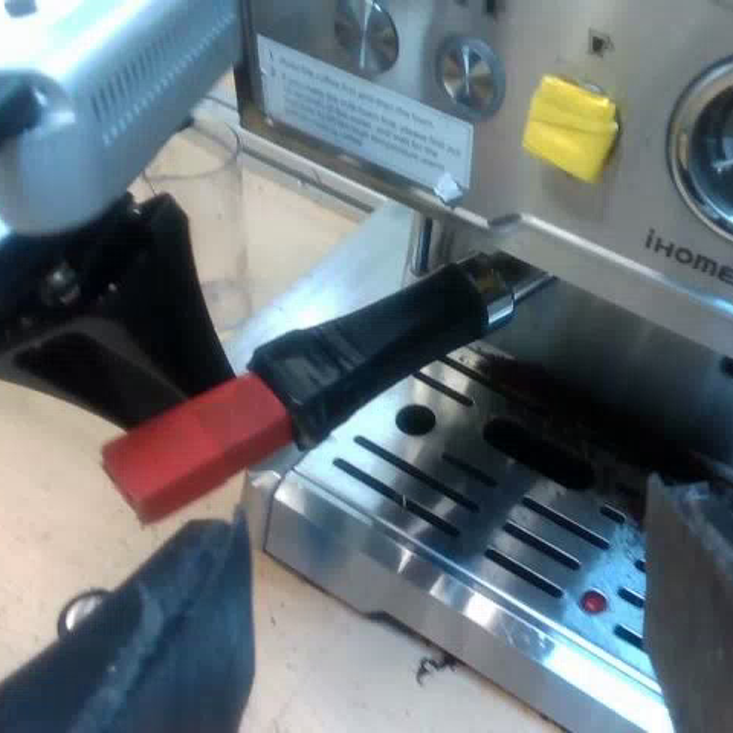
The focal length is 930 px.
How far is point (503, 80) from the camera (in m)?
0.23
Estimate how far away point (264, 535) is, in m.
0.42
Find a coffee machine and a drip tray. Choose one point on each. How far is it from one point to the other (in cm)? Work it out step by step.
Coffee machine: at (686, 159), depth ~ 20.9 cm
Drip tray: at (442, 512), depth ~ 40.1 cm
Offset across the image ~ 11.8 cm
Depth offset = 40.1 - 20.9 = 19.2 cm
Straight-line distance = sqrt(offset across the image**2 + depth offset**2) = sqrt(11.8**2 + 19.2**2) = 22.5 cm
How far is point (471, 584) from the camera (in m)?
0.38
